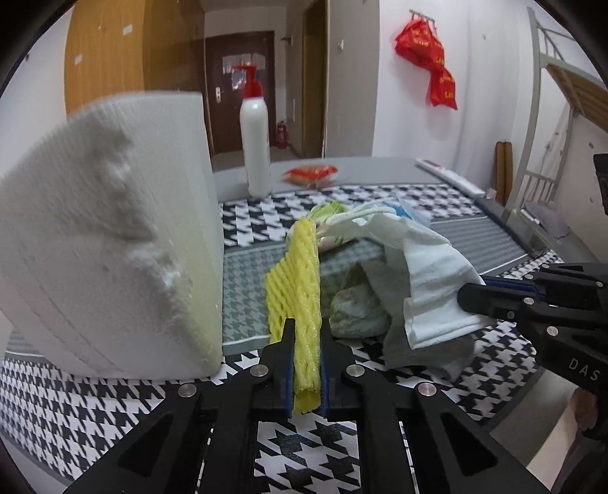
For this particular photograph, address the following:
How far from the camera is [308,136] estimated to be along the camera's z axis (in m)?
2.431

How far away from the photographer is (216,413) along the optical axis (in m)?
0.062

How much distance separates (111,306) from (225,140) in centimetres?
380.2

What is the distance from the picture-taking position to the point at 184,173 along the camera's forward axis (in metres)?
0.111

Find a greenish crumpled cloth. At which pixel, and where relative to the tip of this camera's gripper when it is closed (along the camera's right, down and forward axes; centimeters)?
[357,307], offset (3.4, -0.6, 1.8)

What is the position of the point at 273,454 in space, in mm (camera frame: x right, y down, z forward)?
(-18, 108, 99)

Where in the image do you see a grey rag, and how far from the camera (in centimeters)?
[418,353], 13.5 centimeters

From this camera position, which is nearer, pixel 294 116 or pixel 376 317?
pixel 376 317

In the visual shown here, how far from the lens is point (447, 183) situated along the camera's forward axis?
40.6 centimetres

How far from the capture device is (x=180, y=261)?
0.096 meters

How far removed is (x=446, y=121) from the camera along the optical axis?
1.153 metres

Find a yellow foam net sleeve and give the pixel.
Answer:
(300, 281)

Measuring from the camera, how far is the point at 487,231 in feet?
0.900

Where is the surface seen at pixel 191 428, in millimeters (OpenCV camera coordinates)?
(-34, 49, 51)

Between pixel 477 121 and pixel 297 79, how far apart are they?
2086mm

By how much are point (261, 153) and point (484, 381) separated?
344mm

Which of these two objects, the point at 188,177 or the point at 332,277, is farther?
the point at 332,277

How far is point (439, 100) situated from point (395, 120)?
33.8 centimetres

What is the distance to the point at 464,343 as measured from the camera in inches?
5.18
